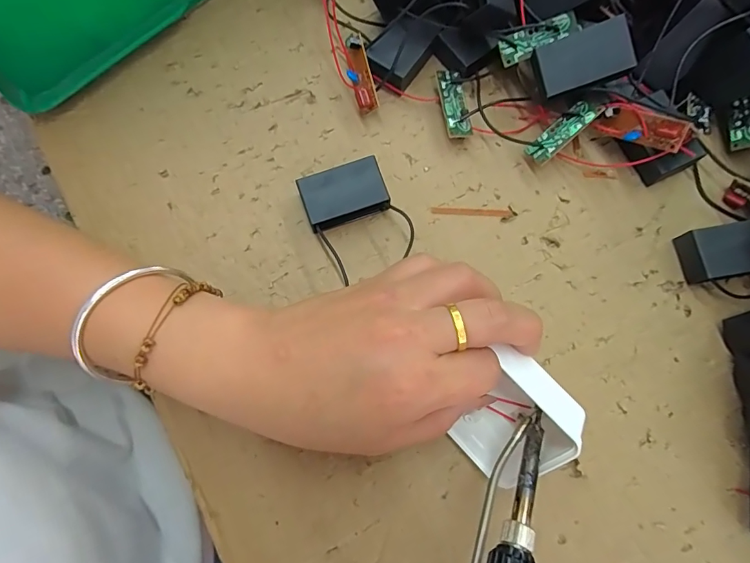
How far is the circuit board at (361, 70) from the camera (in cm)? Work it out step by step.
Opposite edges: (350, 35), (368, 113)
Actual size ~ 4.8 cm
Size in pixels = sqrt((368 - 350)**2 + (113 - 35)**2) = 80 px
Focal length ~ 430 px
Distance from the camera = focal length * actual size / size in pixels = 430 * 4.8 / 80 = 25.8 cm
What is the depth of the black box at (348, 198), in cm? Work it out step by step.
Opposite edges: (304, 207), (383, 180)
Actual size ~ 4.9 cm
Size in pixels = sqrt((383 - 304)**2 + (207 - 180)**2) = 83 px
Distance from the camera = focal length * actual size / size in pixels = 430 * 4.9 / 83 = 25.4 cm
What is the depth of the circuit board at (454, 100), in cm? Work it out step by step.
Opposite edges: (445, 69), (461, 138)
Actual size ~ 4.3 cm
Size in pixels = sqrt((461 - 445)**2 + (138 - 69)**2) = 71 px
Distance from the camera = focal length * actual size / size in pixels = 430 * 4.3 / 71 = 26.0 cm
